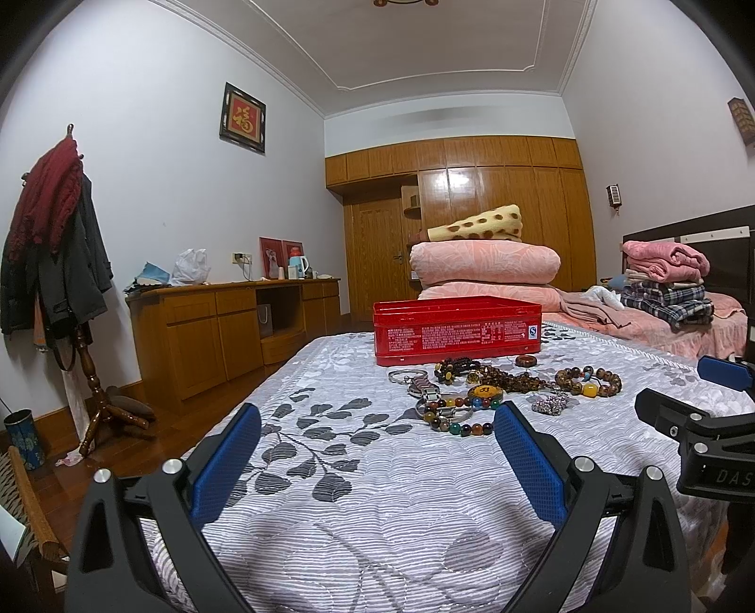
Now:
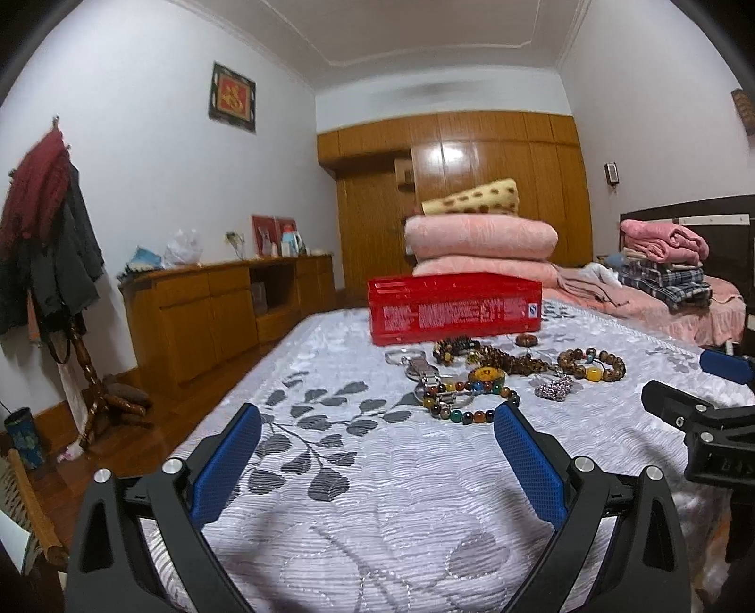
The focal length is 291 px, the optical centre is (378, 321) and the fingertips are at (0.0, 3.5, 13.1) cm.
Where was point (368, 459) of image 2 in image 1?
[370, 465]
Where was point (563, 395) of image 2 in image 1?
[559, 410]
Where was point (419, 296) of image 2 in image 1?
[423, 319]
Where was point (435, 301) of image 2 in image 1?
[438, 324]
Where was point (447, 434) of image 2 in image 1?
[446, 445]
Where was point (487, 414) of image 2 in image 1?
[484, 426]
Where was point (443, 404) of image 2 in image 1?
[442, 418]
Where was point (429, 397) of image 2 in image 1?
[430, 411]
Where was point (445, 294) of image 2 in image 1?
[448, 316]
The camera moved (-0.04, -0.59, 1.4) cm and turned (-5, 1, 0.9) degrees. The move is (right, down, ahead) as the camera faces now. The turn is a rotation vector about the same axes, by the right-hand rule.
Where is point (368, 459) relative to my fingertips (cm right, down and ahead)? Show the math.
In image 1: (370, 465)
Lens distortion: too large to triangulate
Depth by eye ≈ 15.4 cm
Right of the camera ≈ -0.6 cm
Down from the camera ≈ 8.0 cm
From the fingertips = (right, down, depth) - fingertips = (-0.6, 8.0, 15.4) - (0.0, 3.5, 13.1) = (-0.6, 4.5, 2.3) cm
Would closing now pinch that exact spot? no
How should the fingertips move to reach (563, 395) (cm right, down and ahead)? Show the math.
In image 1: (559, 410)
Lens distortion: too large to triangulate
Depth by eye ≈ 19.2 cm
Right of the camera ≈ 14.8 cm
Down from the camera ≈ 5.9 cm
From the fingertips = (right, down, depth) - fingertips = (14.8, 5.9, 19.2) - (0.0, 3.5, 13.1) = (14.8, 2.4, 6.1) cm
Would closing now pinch that exact spot? no
